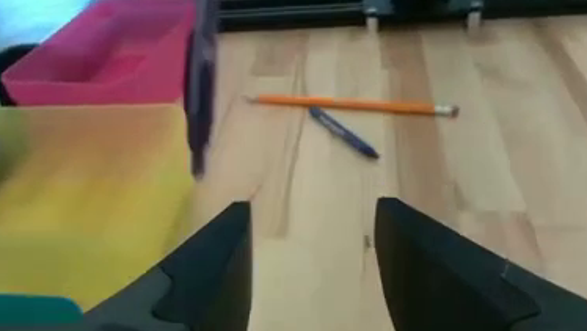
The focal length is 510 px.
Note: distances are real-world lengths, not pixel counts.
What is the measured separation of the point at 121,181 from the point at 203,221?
86 mm

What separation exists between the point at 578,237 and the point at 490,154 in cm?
8.8

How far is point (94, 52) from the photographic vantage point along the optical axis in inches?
20.98

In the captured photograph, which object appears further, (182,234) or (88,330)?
(182,234)

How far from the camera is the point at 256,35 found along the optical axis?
0.582m

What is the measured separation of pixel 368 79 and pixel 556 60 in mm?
175

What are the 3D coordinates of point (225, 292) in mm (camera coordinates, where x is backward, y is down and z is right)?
(-73, 18, -10)

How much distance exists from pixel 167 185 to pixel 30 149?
15.5 cm

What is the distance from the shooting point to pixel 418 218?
96mm

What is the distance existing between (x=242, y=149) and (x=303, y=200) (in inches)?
3.19

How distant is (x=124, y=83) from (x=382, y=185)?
21.2cm

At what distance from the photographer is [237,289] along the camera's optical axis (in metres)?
0.084

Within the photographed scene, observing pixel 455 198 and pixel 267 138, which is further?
pixel 267 138

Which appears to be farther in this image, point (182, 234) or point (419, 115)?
point (419, 115)

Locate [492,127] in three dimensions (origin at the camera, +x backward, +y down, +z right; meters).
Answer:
(-0.412, -0.031, 0.157)

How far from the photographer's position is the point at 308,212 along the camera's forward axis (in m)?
0.356

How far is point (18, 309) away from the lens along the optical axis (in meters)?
0.235

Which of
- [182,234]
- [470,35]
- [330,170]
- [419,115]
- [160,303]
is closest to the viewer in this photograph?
[160,303]

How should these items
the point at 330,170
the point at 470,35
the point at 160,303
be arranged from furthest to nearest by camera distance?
the point at 470,35
the point at 330,170
the point at 160,303

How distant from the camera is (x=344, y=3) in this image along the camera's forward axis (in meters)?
0.599

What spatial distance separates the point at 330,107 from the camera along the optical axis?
454mm

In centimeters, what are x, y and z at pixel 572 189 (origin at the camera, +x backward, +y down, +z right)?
(-35.3, 1.5, 18.7)

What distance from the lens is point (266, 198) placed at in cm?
37.1
